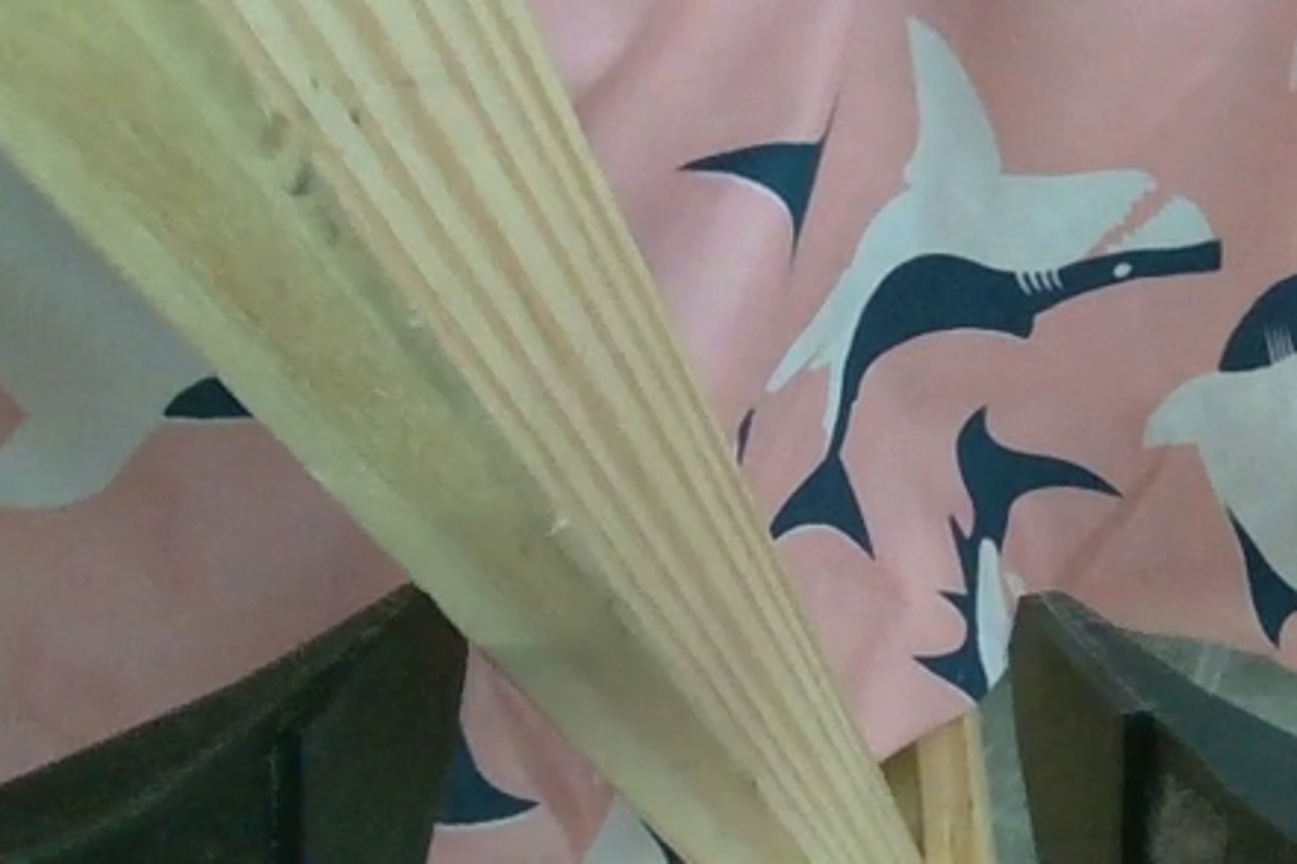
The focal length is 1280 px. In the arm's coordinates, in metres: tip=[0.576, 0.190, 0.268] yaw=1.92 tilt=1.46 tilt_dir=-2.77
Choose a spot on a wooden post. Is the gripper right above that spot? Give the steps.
Wooden post: pixel (399, 263)
Going straight down, the gripper lands at: (737, 623)
Offset right in the picture ~ -0.005 m
Offset up in the picture ~ -0.008 m (as if seen from straight overhead; perspective puts the point's pixel above the landing spot)
Picture right, in the arm's axes = (cos(yaw), sin(yaw)) = (cos(1.92), sin(1.92)) = (-0.342, 0.940)
Picture up, in the arm's axes = (-sin(yaw), cos(yaw)) = (-0.940, -0.342)
Move = offset right * picture right + offset up * picture up = -0.005 * (-0.342, 0.940) + (-0.008) * (-0.940, -0.342) = (0.009, -0.002) m
Target = tip + move = (0.576, 0.190) + (0.009, -0.002) = (0.585, 0.188) m
Distance to move = sqrt(0.009**2 + (-0.002)**2) = 0.009 m
Lined up (within 0.02 m)? 0.009 < 0.02, so yes
